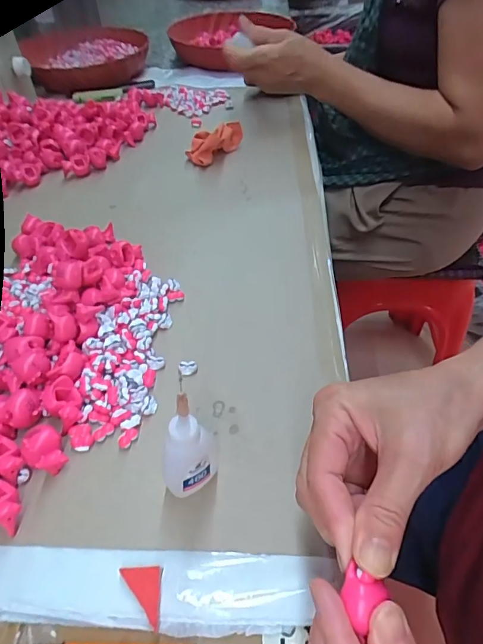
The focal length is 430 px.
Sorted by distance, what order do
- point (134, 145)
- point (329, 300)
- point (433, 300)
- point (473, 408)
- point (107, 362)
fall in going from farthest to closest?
point (433, 300), point (134, 145), point (329, 300), point (107, 362), point (473, 408)

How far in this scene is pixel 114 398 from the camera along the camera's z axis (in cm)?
30.6

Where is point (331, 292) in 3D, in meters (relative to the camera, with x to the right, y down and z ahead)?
(0.081, -0.027, 0.390)

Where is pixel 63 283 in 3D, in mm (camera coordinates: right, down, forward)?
(-140, -30, 341)

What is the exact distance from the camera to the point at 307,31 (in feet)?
4.355

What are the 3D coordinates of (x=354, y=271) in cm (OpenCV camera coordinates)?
(18.4, -8.3, 70.7)

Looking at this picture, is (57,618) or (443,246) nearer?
(57,618)

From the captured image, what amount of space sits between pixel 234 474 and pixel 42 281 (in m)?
0.238

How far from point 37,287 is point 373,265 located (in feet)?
1.660

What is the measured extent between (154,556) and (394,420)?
156 mm

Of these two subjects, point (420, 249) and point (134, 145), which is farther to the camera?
point (420, 249)

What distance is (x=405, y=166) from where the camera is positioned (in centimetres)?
59.3

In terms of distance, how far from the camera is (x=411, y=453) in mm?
194

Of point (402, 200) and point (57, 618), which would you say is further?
point (402, 200)

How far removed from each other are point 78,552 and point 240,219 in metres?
0.339

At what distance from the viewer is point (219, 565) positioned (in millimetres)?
242

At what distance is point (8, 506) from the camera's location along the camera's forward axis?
251 millimetres

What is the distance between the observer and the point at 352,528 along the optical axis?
0.195 meters

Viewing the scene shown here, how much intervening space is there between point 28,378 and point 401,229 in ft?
1.812

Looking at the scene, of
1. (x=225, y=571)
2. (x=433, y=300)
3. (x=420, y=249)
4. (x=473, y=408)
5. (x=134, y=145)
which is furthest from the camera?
(x=433, y=300)

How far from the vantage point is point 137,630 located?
0.224 m

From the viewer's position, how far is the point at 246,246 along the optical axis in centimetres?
44.2

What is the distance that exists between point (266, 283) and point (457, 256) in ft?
1.470
